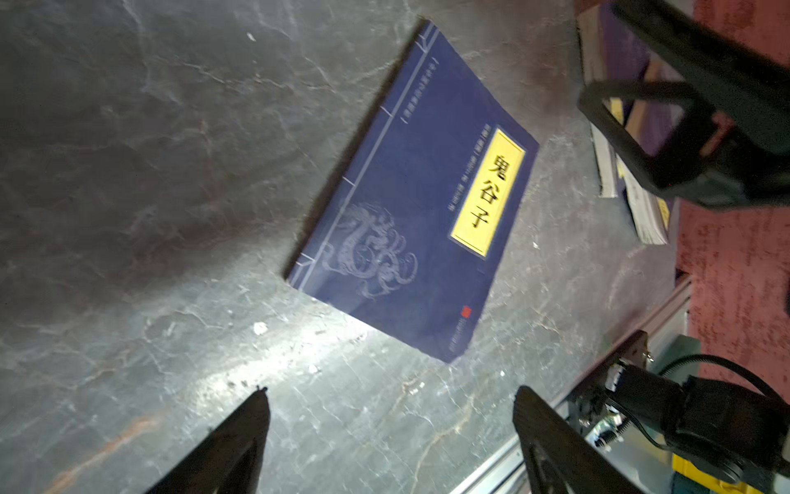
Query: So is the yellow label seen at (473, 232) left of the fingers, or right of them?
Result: right
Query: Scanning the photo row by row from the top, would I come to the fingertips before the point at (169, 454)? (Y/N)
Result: Y
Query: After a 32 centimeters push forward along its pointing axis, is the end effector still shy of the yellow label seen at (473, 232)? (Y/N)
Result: N
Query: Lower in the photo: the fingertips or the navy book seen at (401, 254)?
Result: the fingertips
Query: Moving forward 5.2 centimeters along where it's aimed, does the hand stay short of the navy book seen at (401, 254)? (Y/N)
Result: Y
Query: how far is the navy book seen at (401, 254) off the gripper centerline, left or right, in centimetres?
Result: 0.9 centimeters to the right
